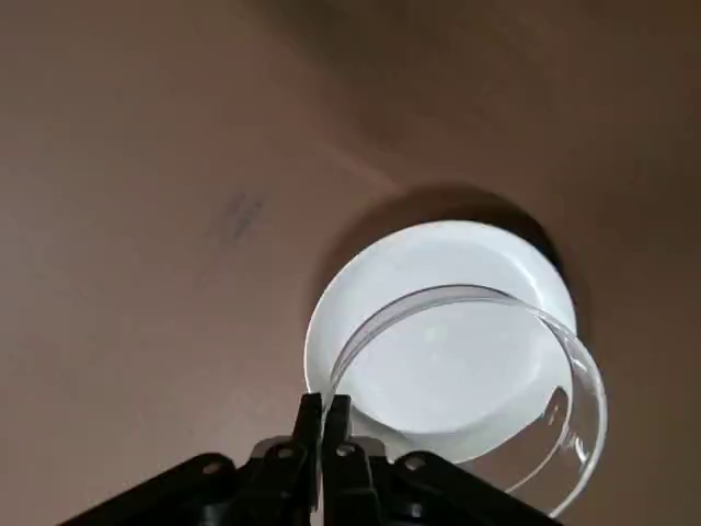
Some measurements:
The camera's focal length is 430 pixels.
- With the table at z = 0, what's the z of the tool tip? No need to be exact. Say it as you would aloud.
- one hundred thirty millimetres
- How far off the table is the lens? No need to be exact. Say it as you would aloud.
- two hundred sixty-five millimetres
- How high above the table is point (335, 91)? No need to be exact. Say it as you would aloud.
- zero millimetres
